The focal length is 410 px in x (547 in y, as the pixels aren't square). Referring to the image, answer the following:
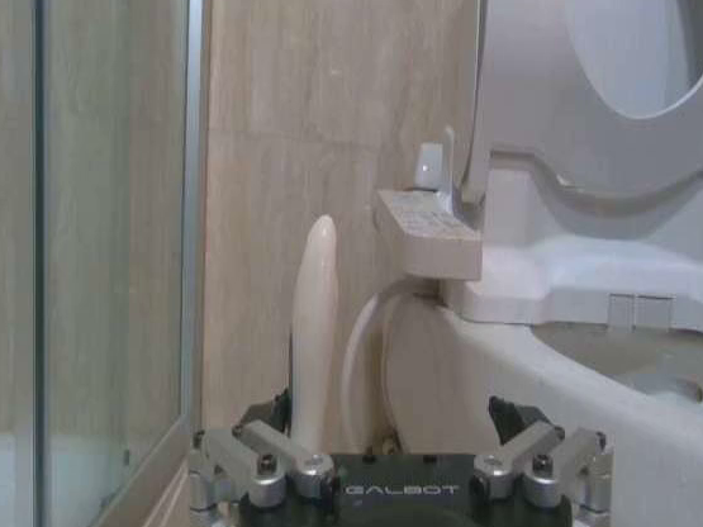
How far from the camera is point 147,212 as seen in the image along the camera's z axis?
619 millimetres

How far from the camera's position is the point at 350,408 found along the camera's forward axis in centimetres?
63.8

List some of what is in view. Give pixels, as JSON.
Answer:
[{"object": "toilet brush", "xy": [312, 335]}]

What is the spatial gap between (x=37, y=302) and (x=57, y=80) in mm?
147

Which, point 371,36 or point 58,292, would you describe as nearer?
point 58,292

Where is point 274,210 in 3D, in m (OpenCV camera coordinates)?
(-0.132, -0.065, 0.707)

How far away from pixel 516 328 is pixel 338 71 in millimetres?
483

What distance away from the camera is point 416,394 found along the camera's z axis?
1.740 ft

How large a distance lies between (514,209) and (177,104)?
0.516m

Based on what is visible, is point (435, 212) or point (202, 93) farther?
point (202, 93)

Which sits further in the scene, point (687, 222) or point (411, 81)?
point (411, 81)

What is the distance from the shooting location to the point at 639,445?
0.728 ft

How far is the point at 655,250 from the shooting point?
0.483 m

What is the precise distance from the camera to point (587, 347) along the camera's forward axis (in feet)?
1.457

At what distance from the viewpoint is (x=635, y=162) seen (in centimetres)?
46.3

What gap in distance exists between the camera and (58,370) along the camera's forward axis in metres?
0.407

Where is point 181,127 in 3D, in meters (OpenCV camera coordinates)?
(-0.271, -0.162, 0.677)

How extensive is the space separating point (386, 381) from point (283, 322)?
19.2 cm
